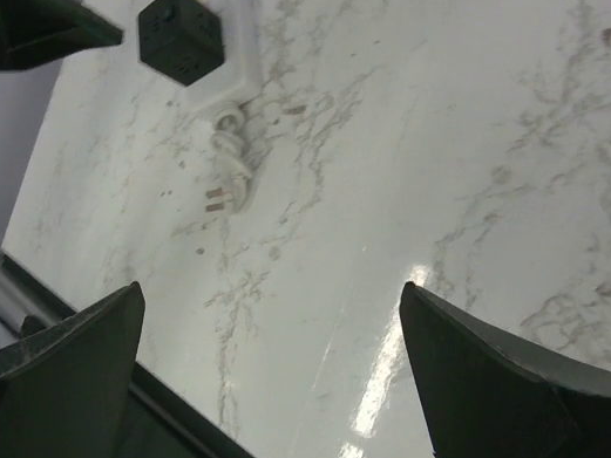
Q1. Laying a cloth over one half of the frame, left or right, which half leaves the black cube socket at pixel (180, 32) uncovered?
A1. right

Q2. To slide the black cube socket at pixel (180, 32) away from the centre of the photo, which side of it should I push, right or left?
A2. right

